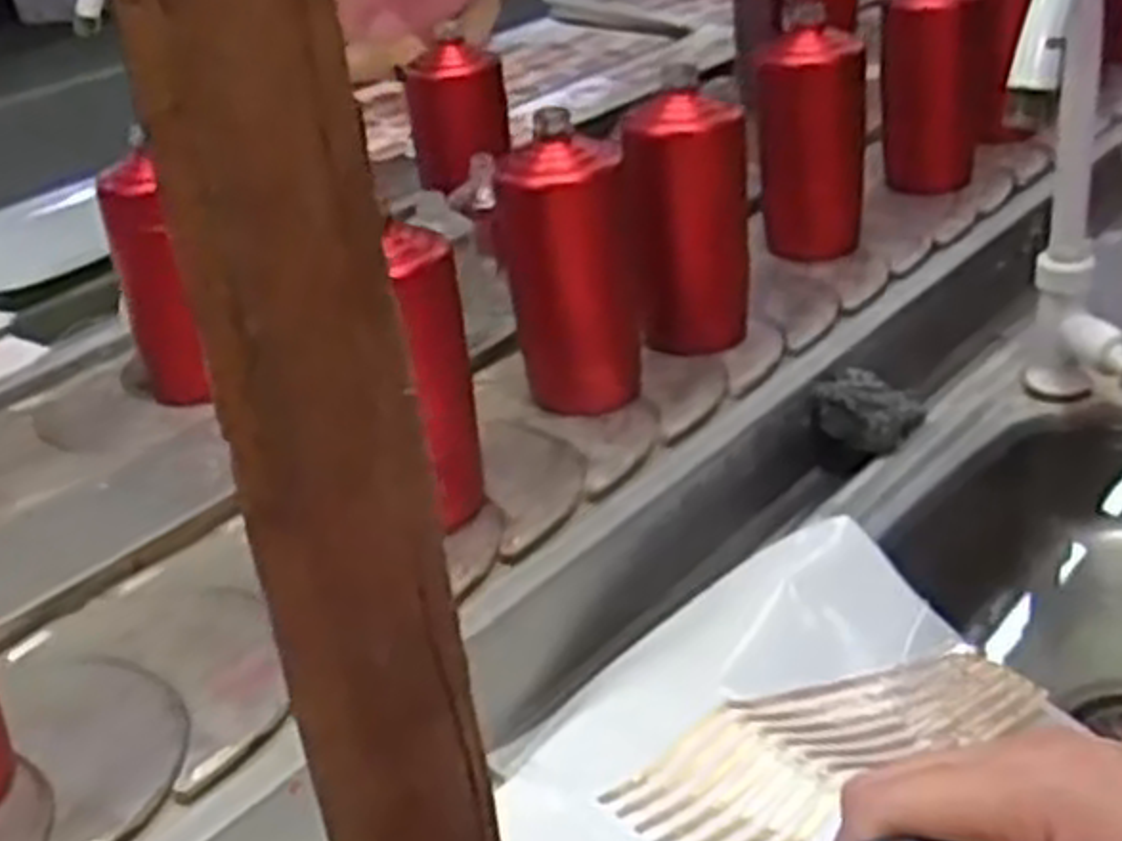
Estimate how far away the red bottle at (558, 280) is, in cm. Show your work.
Edge pixels: (546, 107), (585, 417)
Actual span ≈ 20.4 cm
Apparent span = √((585 - 546)² + (417 - 107)²) = 312 px
Focal length ≈ 1380 px
Depth = focal length × actual span / apparent span = 1380 × 20.4 / 312 = 90.2 cm
